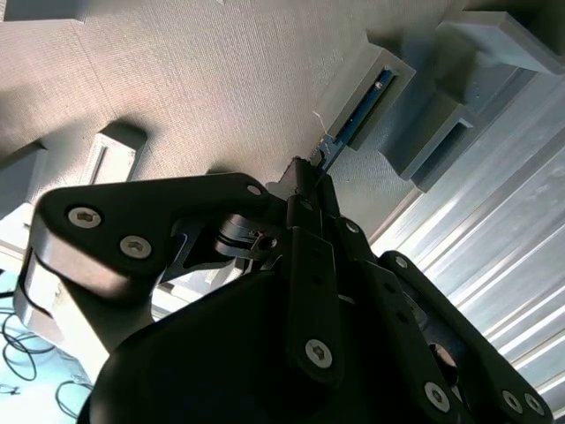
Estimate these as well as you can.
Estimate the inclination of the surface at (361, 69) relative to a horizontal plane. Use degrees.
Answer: 89
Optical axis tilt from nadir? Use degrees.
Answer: 32
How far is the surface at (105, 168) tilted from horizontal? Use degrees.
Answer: 9
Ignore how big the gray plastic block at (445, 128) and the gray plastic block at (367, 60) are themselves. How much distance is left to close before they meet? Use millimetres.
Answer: 21
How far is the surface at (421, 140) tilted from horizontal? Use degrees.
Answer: 89
